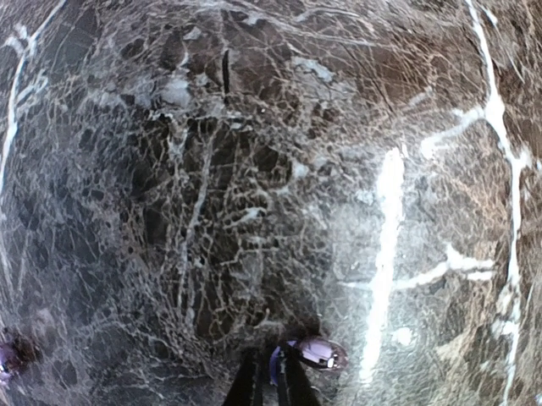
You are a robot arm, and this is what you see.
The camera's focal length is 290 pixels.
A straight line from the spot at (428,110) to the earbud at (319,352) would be 9.6 centimetres long.
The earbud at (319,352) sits 8.7 centimetres from the camera.
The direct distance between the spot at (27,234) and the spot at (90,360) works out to 6.0 centimetres.
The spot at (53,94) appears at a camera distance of 9.4 centimetres.
